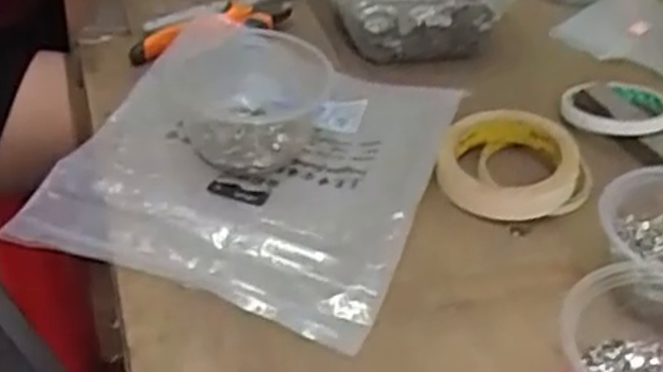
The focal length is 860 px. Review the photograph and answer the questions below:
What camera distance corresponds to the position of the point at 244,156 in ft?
1.957

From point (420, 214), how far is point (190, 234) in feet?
0.498

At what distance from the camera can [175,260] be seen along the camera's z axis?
21.73 inches

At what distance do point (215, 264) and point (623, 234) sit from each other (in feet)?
0.845

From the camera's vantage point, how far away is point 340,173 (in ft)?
1.980

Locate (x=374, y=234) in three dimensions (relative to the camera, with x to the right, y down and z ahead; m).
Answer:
(0.027, 0.031, 0.552)

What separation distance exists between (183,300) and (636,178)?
29.5cm

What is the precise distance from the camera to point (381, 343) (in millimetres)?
492

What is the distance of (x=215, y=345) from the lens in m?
0.476

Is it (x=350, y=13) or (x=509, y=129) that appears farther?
(x=350, y=13)

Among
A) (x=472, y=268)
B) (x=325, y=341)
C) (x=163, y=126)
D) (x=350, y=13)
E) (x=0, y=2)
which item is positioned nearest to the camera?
(x=325, y=341)

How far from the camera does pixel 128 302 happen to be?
511 mm

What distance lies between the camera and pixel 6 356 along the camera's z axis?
83.6 cm

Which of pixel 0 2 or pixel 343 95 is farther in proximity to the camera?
pixel 0 2

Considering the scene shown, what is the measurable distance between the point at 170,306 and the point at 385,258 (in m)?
0.135

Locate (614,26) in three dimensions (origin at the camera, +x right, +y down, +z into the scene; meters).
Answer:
(0.287, -0.161, 0.864)

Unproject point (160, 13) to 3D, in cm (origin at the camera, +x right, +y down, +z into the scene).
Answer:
(-14.8, -15.0, 75.4)

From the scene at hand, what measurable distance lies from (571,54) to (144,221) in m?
0.399

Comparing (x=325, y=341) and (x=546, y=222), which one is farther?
(x=546, y=222)

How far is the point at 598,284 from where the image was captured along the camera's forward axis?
1.498 ft

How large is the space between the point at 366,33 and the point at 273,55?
91 mm

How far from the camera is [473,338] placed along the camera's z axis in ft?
1.645

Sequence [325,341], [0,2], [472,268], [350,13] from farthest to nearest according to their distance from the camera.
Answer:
[0,2], [350,13], [472,268], [325,341]
